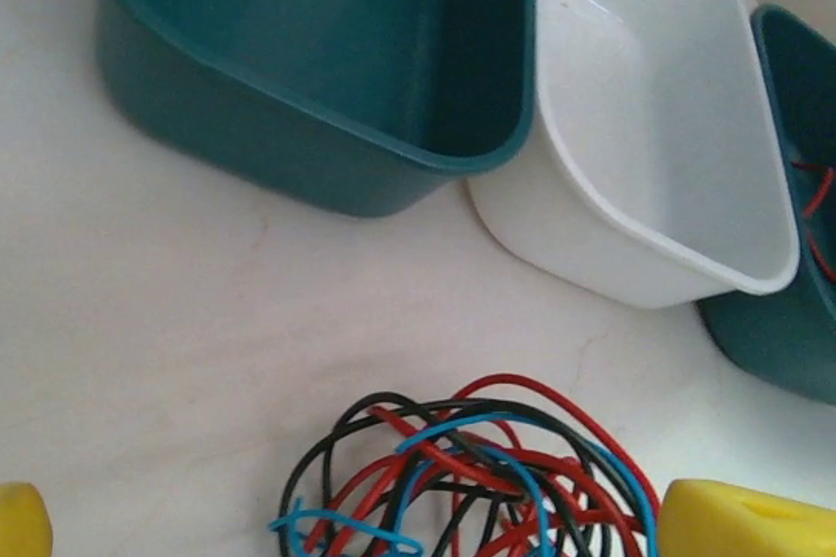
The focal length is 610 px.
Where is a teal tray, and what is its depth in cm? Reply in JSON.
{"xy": [342, 62], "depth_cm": 27.9}
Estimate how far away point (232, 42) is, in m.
0.254
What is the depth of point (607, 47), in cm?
39.4
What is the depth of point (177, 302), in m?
0.207
